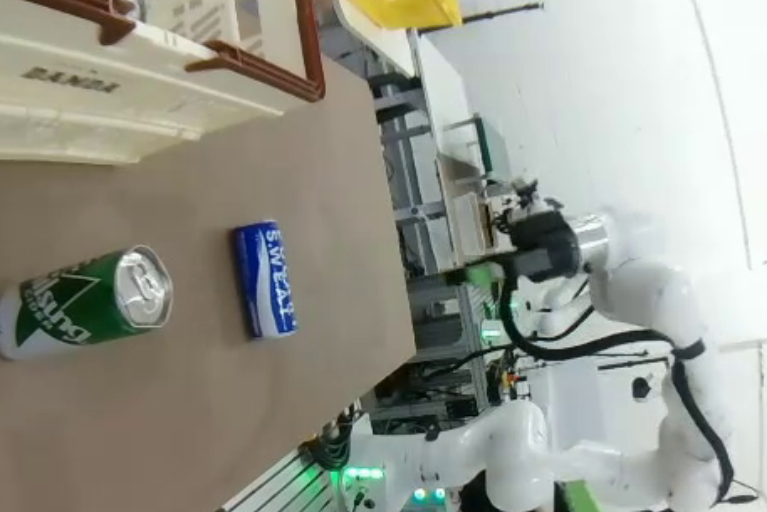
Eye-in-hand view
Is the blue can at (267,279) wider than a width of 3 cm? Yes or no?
Yes.
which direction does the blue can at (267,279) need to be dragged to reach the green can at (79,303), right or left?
Left.
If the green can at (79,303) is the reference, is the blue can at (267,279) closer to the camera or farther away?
Farther.
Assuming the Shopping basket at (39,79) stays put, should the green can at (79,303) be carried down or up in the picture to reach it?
Up.
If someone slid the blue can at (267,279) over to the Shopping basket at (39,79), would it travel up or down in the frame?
Up.
